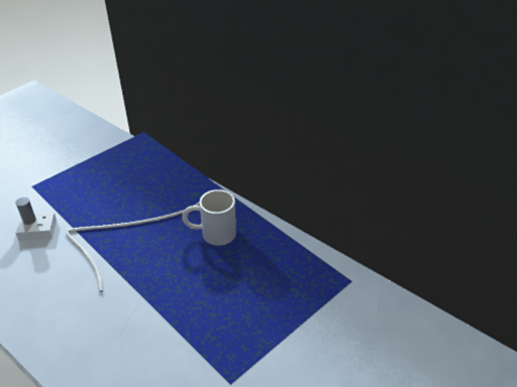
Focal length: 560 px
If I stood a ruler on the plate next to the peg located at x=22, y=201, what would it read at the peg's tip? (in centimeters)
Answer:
5.2
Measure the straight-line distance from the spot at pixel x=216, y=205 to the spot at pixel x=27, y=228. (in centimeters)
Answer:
37.9
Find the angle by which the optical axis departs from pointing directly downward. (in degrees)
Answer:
49
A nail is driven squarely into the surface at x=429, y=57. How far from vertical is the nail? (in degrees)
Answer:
90
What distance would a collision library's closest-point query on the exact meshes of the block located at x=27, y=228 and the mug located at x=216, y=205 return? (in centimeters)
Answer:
26.7
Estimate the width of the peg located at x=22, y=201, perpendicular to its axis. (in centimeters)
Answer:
2.6
